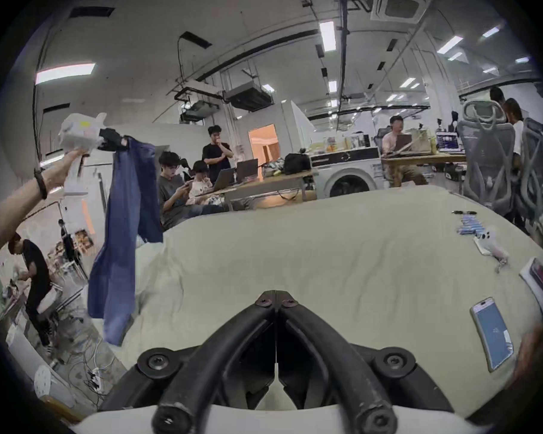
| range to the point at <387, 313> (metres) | 0.228 |
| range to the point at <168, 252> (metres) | 0.754 |
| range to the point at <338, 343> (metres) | 0.060 |
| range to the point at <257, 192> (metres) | 1.513 |
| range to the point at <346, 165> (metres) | 1.236 |
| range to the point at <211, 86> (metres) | 3.543 |
